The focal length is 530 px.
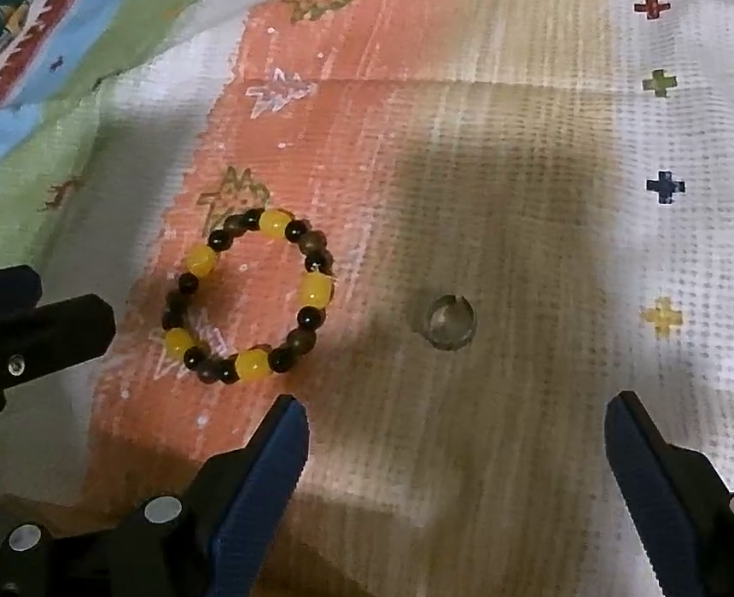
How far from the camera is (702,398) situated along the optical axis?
5.95 inches

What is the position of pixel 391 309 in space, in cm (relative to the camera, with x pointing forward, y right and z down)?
(19.9, 0.9, 0.4)

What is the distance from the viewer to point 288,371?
0.658 ft

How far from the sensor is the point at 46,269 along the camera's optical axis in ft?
0.868

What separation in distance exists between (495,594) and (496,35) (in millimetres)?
250

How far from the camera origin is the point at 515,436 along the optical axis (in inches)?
6.58

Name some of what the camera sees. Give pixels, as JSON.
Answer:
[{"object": "small silvery ring", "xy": [444, 321]}]

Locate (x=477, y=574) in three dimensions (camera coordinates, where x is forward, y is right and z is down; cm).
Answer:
(15.3, 3.3, 9.1)

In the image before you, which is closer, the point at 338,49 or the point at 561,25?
the point at 561,25

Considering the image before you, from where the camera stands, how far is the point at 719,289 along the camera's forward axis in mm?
163

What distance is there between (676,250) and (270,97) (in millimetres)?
212

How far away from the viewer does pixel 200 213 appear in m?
0.246

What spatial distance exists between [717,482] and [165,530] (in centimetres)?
9.5

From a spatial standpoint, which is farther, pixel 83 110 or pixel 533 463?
pixel 83 110

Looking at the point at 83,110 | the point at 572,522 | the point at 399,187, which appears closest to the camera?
the point at 572,522

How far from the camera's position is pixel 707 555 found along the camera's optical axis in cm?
6.1

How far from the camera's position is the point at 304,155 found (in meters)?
0.239

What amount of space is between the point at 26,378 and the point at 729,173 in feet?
0.852
